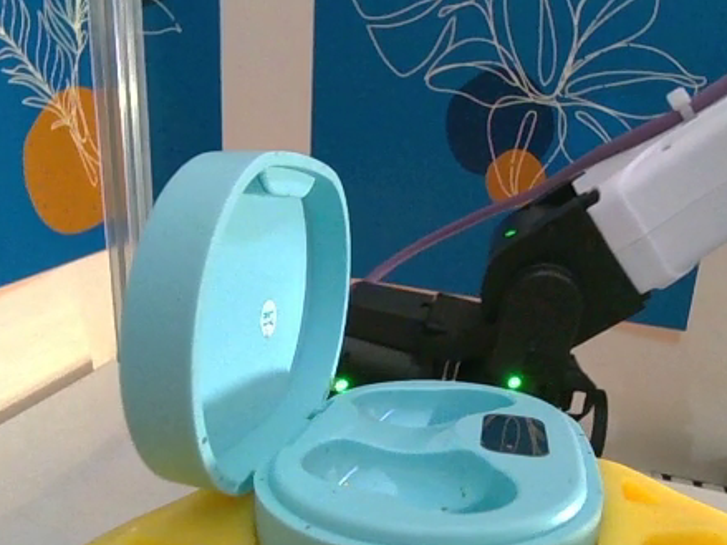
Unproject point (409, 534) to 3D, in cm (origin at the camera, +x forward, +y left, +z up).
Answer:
(6.1, -0.4, -2.4)

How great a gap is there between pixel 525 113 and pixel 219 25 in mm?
350

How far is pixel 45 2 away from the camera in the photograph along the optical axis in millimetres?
682

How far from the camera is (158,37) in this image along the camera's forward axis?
75.5 centimetres

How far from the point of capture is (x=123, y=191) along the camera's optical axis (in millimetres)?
797

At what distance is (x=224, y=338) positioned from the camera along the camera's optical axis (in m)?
0.088

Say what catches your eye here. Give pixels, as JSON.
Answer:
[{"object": "small dark window", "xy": [514, 436]}]

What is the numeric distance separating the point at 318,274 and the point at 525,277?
7.07 inches

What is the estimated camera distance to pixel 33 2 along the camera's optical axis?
0.670 m

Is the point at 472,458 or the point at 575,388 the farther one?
the point at 575,388

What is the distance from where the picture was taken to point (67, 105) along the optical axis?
0.729 m

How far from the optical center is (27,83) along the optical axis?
2.219 feet

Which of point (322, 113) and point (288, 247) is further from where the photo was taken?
point (322, 113)

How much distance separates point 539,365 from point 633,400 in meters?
0.450

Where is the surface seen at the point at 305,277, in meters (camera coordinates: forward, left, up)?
(0.109, 0.009, -0.001)

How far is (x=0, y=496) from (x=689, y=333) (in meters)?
0.646

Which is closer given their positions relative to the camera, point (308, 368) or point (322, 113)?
point (308, 368)

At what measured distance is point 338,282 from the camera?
11.0 centimetres
